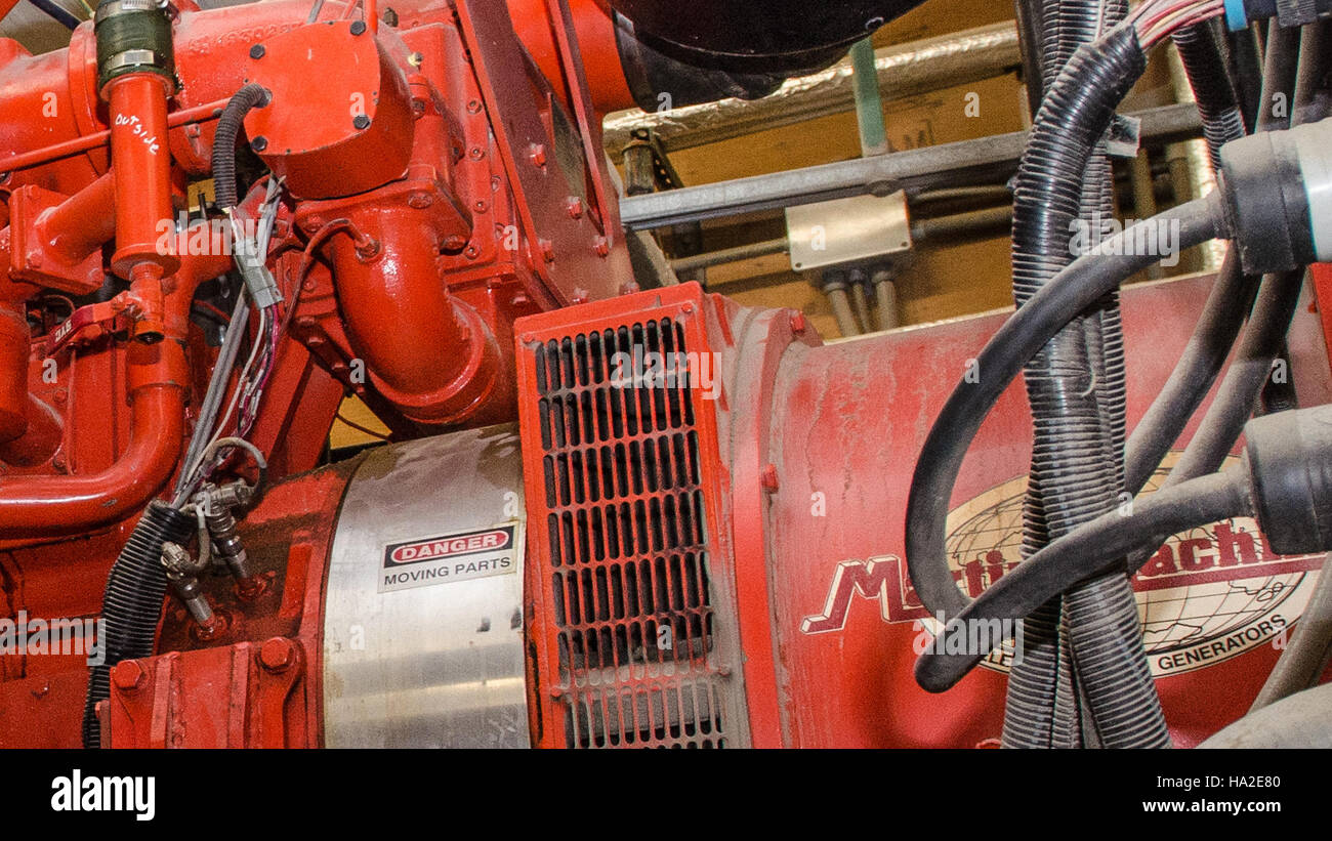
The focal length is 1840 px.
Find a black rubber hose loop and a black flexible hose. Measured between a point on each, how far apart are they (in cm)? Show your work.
Black rubber hose loop: at (998, 381), depth ≈ 169.7 cm
Black flexible hose: at (1078, 391), depth ≈ 172.0 cm
Offset in the image plane ≈ 7.9 cm
Depth offset = 172.0 - 169.7 = 2.3 cm
Straight-line distance = √(offset in the image plane² + depth offset²) = √(7.9² + 2.3²) = 8.2 cm
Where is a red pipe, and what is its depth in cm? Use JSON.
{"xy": [411, 321], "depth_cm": 247.1}
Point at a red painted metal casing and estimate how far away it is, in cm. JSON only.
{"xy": [331, 110], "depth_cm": 236.0}
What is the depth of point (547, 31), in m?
2.797
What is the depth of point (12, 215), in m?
2.598
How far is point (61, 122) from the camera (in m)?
2.652
